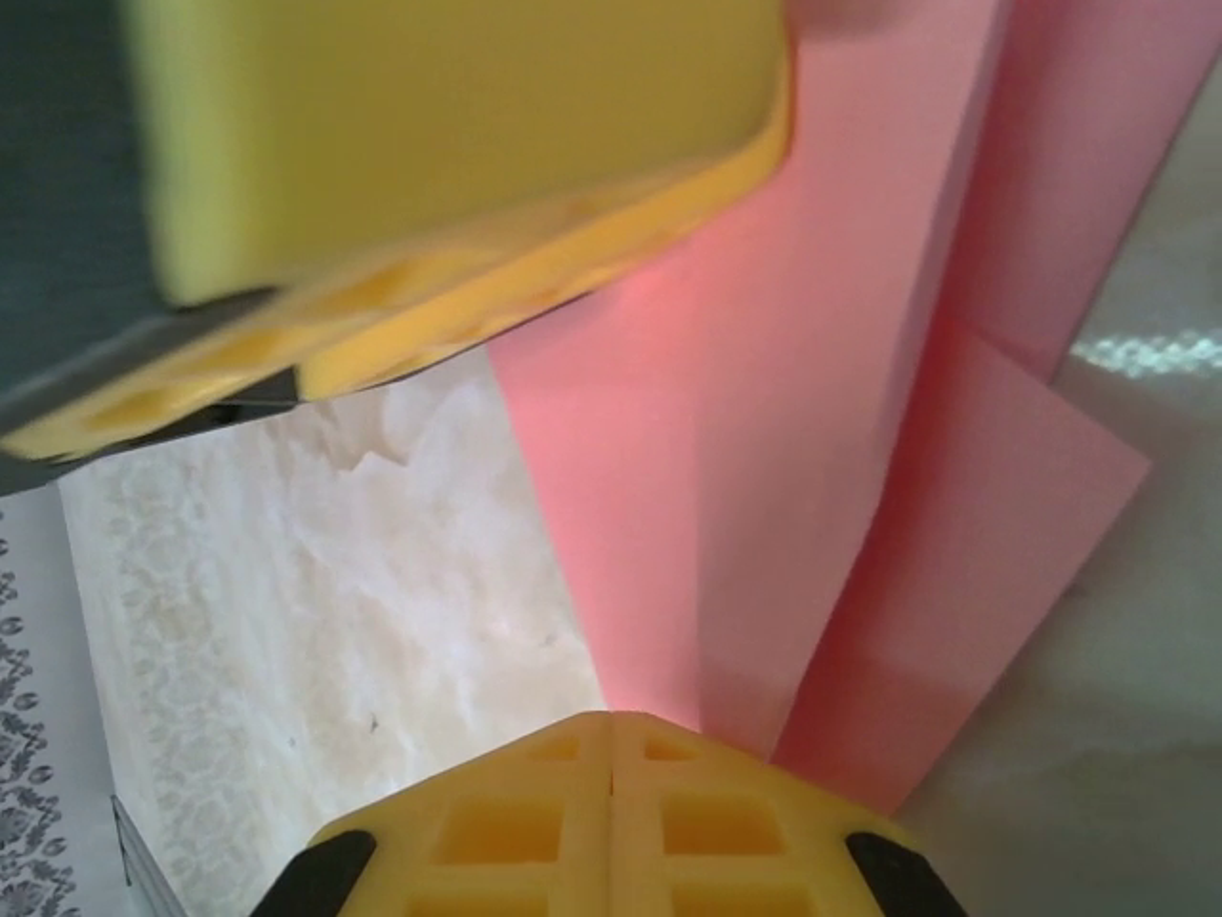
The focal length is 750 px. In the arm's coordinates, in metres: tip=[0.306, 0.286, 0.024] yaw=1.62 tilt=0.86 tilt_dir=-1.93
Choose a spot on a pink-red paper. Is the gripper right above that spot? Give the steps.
Pink-red paper: pixel (707, 409)
Spot straight below the gripper: (696, 711)
Gap right in the image ≈ 0.002 m
Gap up in the image ≈ 0.042 m
Image right, in the arm's axes = (cos(yaw), sin(yaw)) = (cos(1.62), sin(1.62)) = (-0.049, 0.999)
Image up, in the arm's axes = (-sin(yaw), cos(yaw)) = (-0.999, -0.049)
Move = gap right × image right + gap up × image up = 0.002 × (-0.049, 0.999) + 0.042 × (-0.999, -0.049) = (-0.042, 0.000) m
Goal = tip + move = (0.306, 0.286) + (-0.042, 0.000) = (0.264, 0.286) m
Distance to move = √((-0.042)² + 0.000²) = 0.042 m
Lined up (within 0.02 m)? 0.042 ≥ 0.02, so no
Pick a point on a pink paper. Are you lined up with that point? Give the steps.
Pink paper: pixel (1100, 77)
Spot straight below the gripper: (696, 711)
Gap right in the image ≈ 0.044 m
Gap up in the image ≈ 0.071 m
Image right, in the arm's axes = (cos(yaw), sin(yaw)) = (cos(1.62), sin(1.62)) = (-0.049, 0.999)
Image up, in the arm's axes = (-sin(yaw), cos(yaw)) = (-0.999, -0.049)
Move = gap right × image right + gap up × image up = 0.044 × (-0.049, 0.999) + 0.071 × (-0.999, -0.049) = (-0.073, 0.040) m
Goal = tip + move = (0.306, 0.286) + (-0.073, 0.040) = (0.233, 0.326) m
Distance to move = √((-0.073)² + 0.040²) = 0.083 m
Lined up (within 0.02 m)? 0.083 ≥ 0.02, so no
